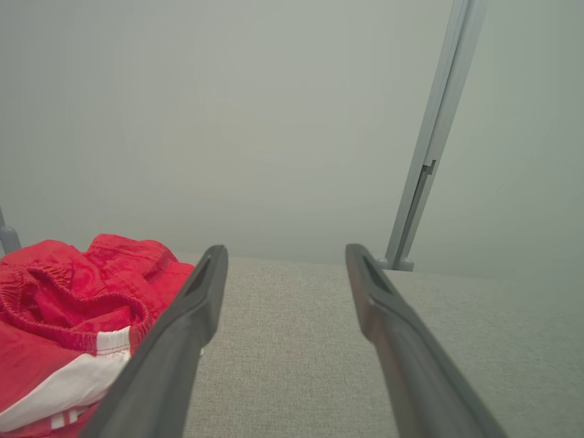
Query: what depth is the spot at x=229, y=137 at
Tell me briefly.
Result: Along the camera's viewing axis, the spot at x=229, y=137 is 24.8 in out.
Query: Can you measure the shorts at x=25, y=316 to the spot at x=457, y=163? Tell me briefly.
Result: Going straight from the shorts at x=25, y=316 to the spot at x=457, y=163 covers 30.1 in.
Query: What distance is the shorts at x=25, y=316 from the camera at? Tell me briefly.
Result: Seen from the camera, the shorts at x=25, y=316 lies at a depth of 8.4 in.
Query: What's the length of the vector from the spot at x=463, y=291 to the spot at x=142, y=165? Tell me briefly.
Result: The 3D distance between the spot at x=463, y=291 and the spot at x=142, y=165 comes to 25.7 in.
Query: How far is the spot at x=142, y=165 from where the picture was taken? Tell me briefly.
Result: The spot at x=142, y=165 sits 25.6 in from the camera.
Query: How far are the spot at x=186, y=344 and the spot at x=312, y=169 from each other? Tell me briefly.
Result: The spot at x=312, y=169 lies at a distance from the spot at x=186, y=344 of about 24.3 in.
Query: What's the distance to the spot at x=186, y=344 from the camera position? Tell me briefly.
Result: From where the picture was taken, the spot at x=186, y=344 is about 2.8 in away.
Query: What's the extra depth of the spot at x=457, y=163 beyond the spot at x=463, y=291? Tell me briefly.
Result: Measured from the camera, the spot at x=457, y=163 sits behind the spot at x=463, y=291 by 10.0 in.
